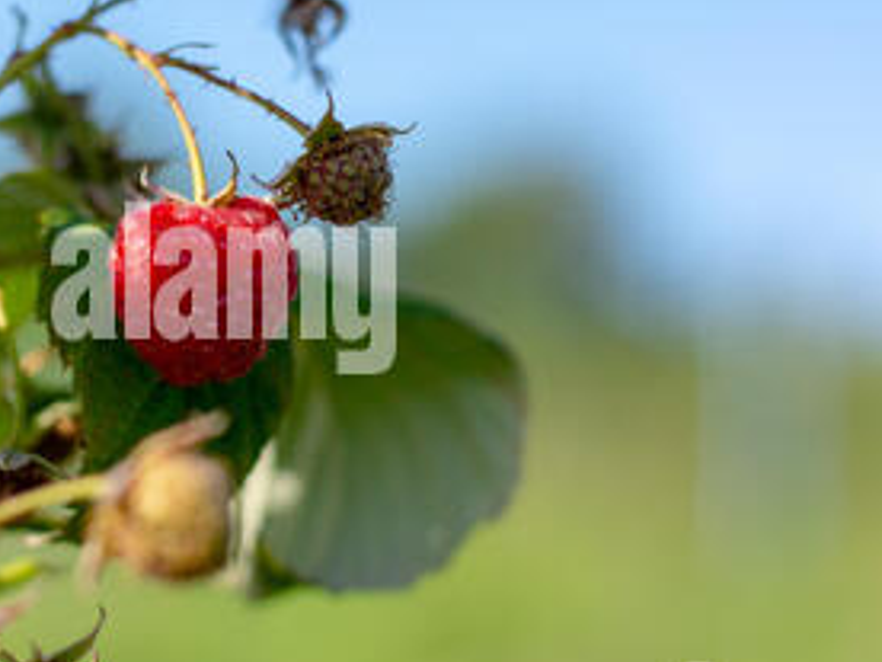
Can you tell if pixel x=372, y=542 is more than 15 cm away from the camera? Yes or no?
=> yes
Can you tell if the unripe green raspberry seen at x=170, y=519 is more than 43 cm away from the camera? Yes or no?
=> no
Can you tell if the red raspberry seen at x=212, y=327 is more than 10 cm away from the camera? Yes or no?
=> yes
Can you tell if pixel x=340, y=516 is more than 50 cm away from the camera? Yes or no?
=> no
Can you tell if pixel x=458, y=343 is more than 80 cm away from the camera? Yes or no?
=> no
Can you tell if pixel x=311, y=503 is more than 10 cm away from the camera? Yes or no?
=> yes
